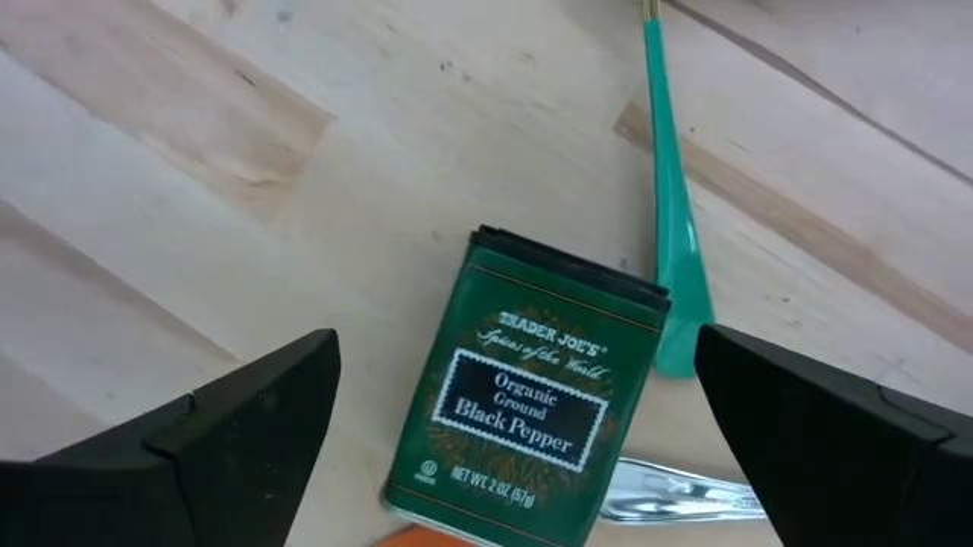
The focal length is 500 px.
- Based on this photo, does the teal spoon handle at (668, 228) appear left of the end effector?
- no
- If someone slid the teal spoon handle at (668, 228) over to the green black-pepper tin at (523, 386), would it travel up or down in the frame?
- down
